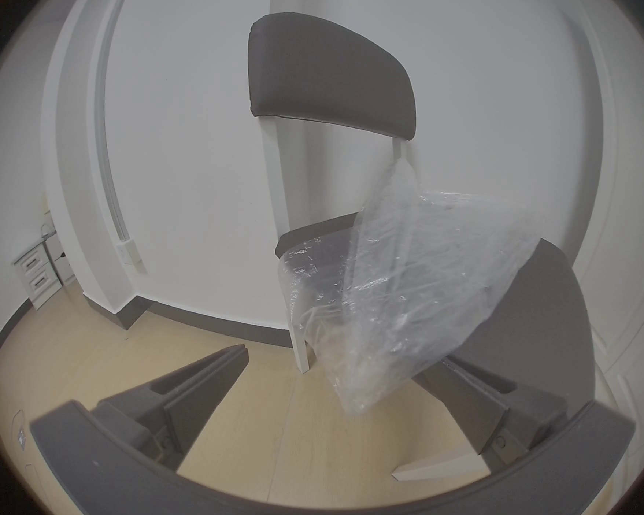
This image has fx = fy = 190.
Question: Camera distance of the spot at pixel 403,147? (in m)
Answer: Its depth is about 0.400 metres.

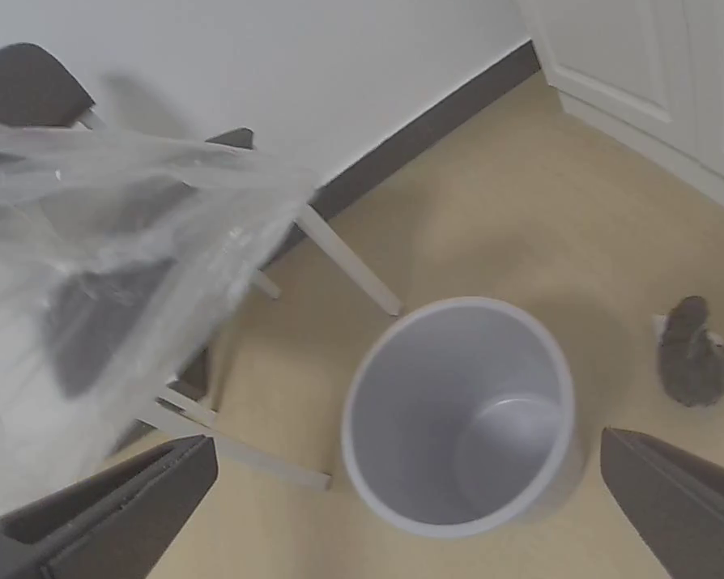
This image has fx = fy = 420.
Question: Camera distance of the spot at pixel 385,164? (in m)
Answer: Its depth is about 1.031 metres.

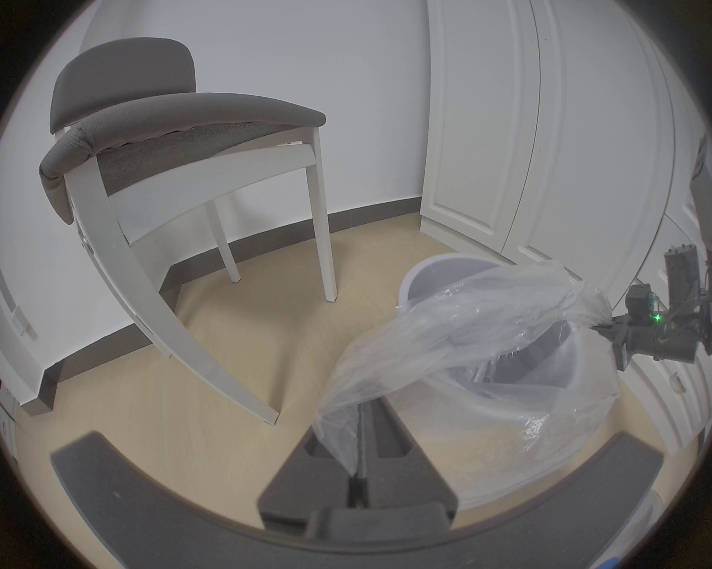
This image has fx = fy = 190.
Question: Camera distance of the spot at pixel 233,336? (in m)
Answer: Its depth is about 0.440 metres.

